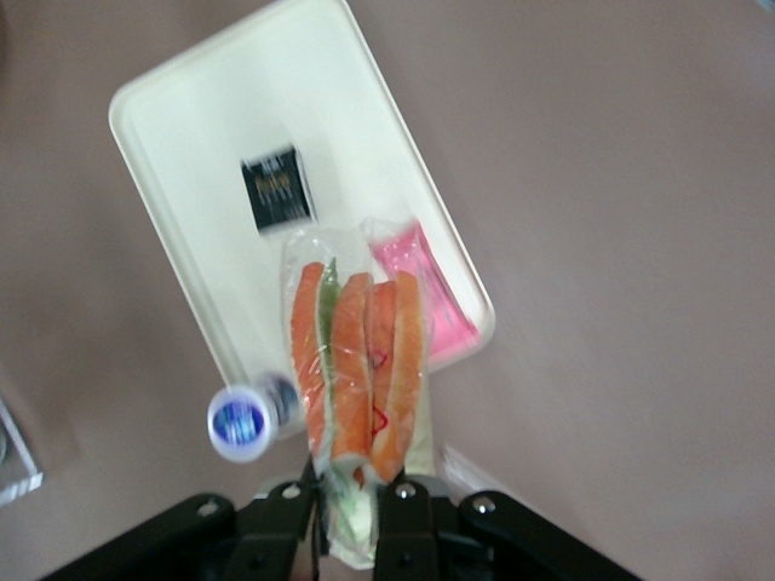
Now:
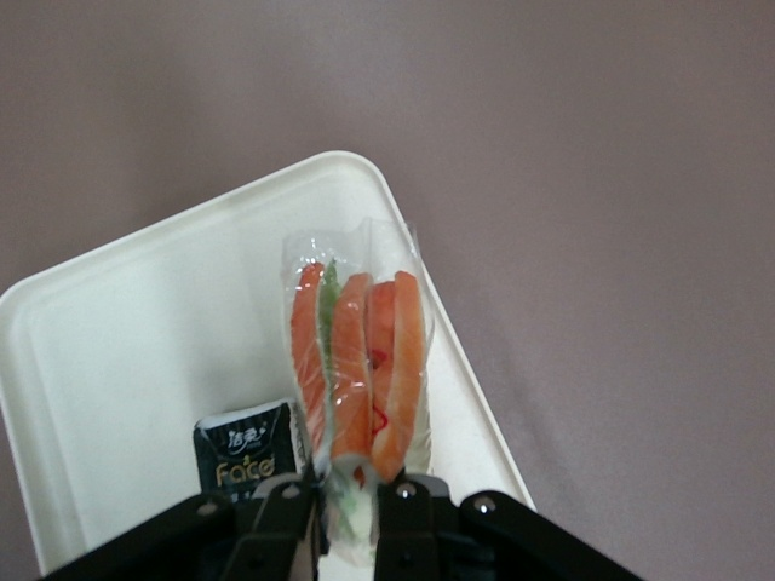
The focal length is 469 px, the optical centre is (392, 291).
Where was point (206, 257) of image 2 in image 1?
[235, 63]
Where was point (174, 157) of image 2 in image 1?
out of view
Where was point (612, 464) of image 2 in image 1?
[491, 173]
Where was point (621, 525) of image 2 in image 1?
[495, 208]
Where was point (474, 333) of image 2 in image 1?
[407, 99]
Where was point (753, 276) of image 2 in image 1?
[590, 50]
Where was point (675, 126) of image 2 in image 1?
out of view
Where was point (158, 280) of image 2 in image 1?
[206, 80]
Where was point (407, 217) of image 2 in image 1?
[363, 26]
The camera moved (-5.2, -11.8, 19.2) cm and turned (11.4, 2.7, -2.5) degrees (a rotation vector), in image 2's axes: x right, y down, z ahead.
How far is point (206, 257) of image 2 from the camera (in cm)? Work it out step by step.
Same point in image 1: (235, 63)
Lens distortion: small
With the camera's turn undone = (235, 63) rotated by (-11.4, -2.7, 2.5) degrees = (230, 160)
Shift in y = 160 - 257 = -97 px
Pixels from centre = 160 - 291 = -131 px
Depth = (focal length * move down - pixels from centre * move ahead) / shift = (469 * (-11.8) - (-131) * 19.2) / (-97) = (-5534.2 - (-2515.2)) / (-97) = -3019 / (-97) = 31.1 cm
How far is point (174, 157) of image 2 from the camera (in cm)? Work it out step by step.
Same point in image 1: out of view, so can't triangulate
Depth ≈ 31.7 cm
